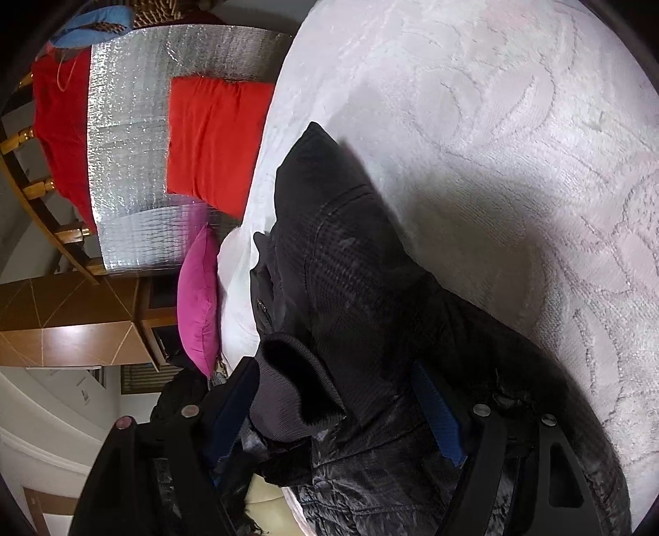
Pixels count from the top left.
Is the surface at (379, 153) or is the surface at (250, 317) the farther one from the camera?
surface at (250, 317)
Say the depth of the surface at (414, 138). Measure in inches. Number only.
5
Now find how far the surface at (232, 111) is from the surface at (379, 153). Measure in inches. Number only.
20
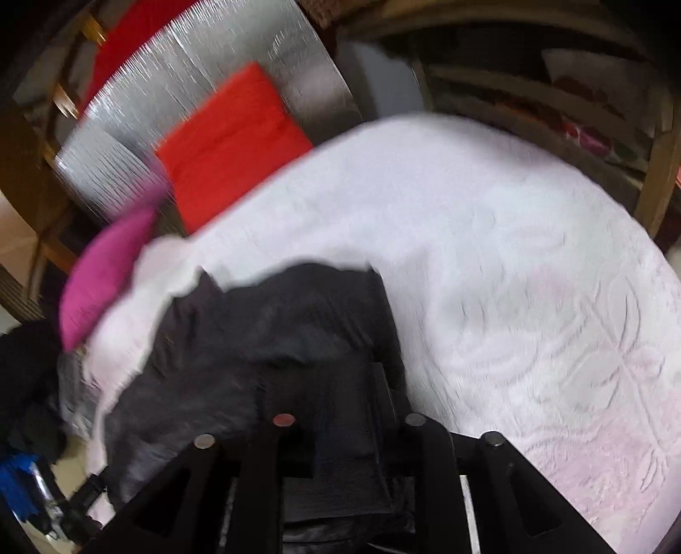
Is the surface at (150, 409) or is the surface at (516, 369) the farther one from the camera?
surface at (150, 409)
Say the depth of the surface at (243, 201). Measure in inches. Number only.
19
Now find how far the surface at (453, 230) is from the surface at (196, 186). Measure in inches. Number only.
24
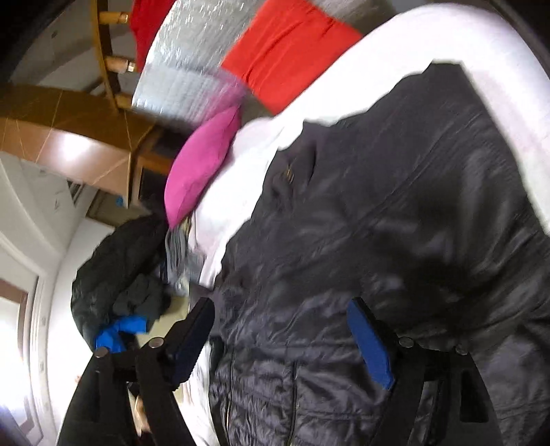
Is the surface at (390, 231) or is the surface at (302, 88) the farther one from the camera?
surface at (302, 88)
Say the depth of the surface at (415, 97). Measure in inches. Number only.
5
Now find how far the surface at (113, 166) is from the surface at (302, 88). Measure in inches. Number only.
35
